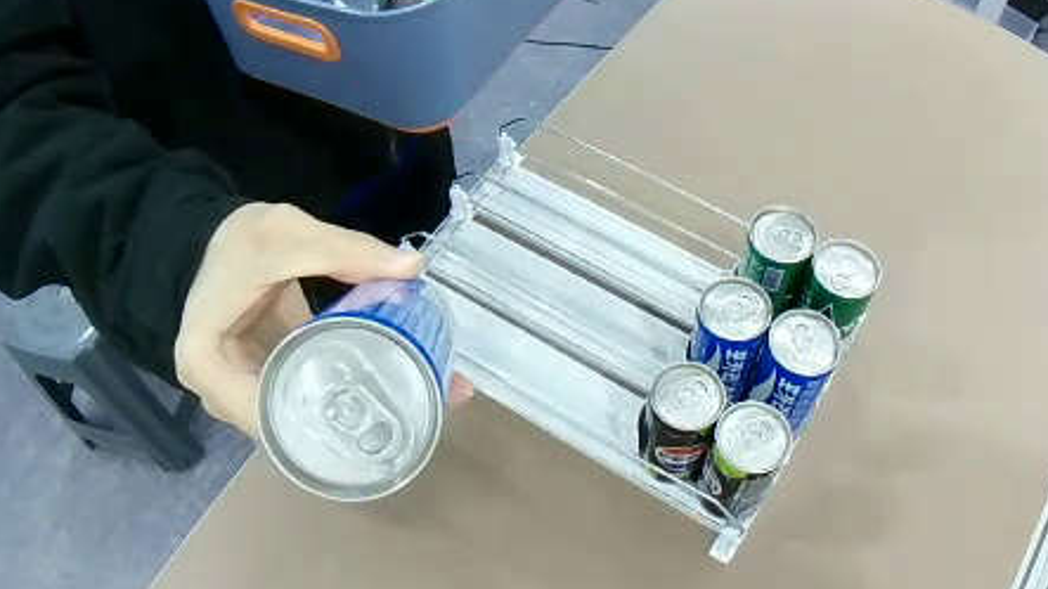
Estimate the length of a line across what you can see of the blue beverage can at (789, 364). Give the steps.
Real span ≈ 4.7 cm
Endpoints: (764, 354), (828, 380)
Span in the image = sqrt((828 - 764)^2 + (380 - 354)^2) = 69 px
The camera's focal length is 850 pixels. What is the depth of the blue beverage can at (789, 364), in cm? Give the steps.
Depth = focal length * real span / span in the image = 850 * 4.7 / 69 = 57.9 cm
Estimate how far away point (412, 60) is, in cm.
43.0
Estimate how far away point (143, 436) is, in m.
1.473
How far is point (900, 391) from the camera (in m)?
0.708
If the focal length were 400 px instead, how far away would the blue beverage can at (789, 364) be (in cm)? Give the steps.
Depth = focal length * real span / span in the image = 400 * 4.7 / 69 = 27.2 cm
